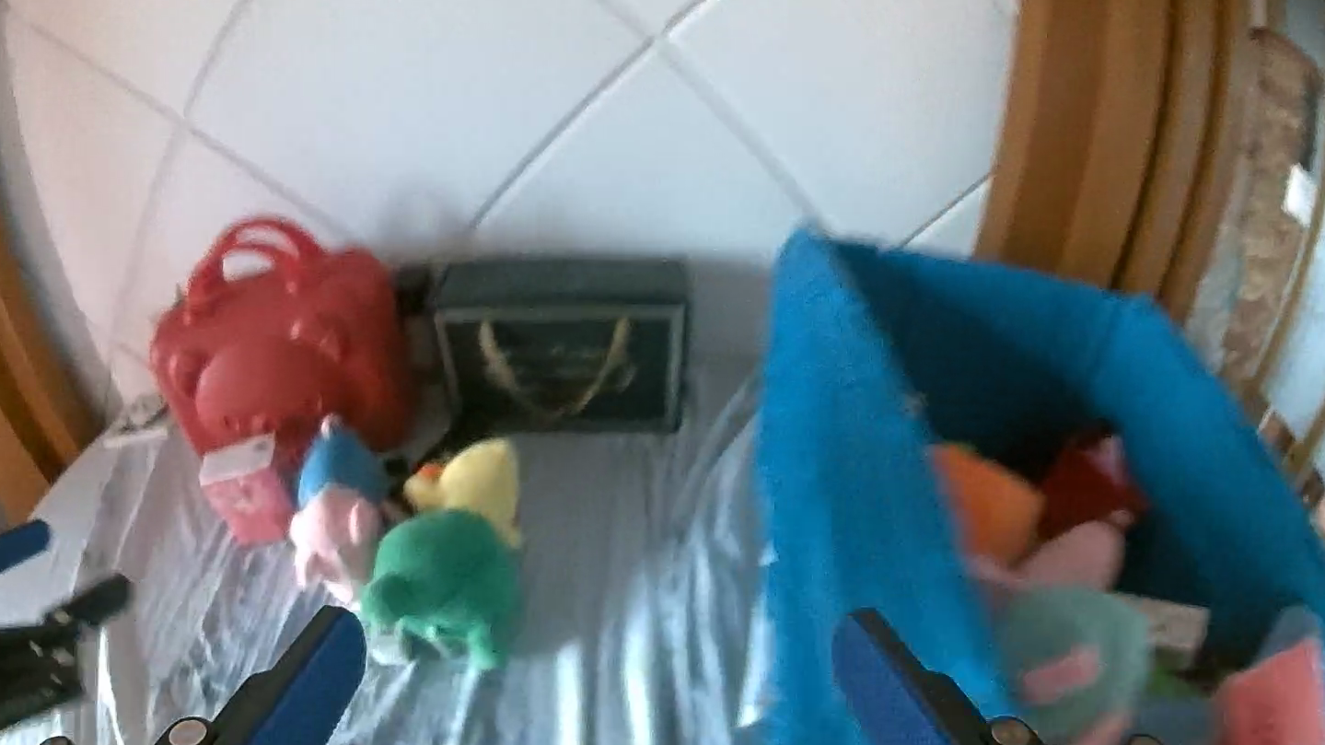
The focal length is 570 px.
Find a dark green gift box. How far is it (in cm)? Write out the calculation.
Position in the image: (546, 343)
Edges: (439, 347), (685, 343)
Size in pixels = sqrt((685 - 439)**2 + (347 - 343)**2) = 246 px
True size ~ 26.0 cm
Depth = focal length * true size / size in pixels = 570 * 26.0 / 246 = 60.2 cm
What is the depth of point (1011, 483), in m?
0.342
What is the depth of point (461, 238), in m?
0.644
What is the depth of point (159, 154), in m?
0.505
